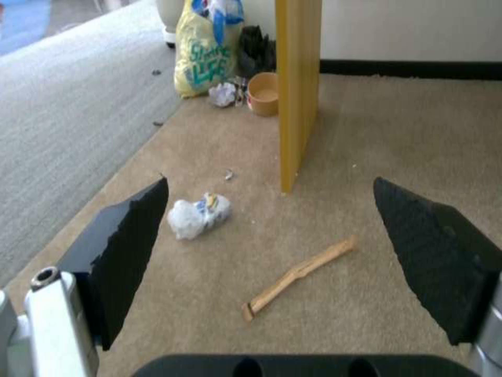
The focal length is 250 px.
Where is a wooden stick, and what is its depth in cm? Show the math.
Location: (297, 277)
Edge pixels: (243, 313), (354, 237)
Span in pixels = sqrt((354 - 243)**2 + (313 - 237)**2) = 135 px
Real span ~ 27.0 cm
Depth = focal length * real span / span in pixels = 250 * 27.0 / 135 = 50.0 cm
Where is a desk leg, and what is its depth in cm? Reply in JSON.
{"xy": [297, 95], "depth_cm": 62.1}
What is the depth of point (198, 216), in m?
0.58
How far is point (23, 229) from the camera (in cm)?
71.2
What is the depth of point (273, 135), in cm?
85.6
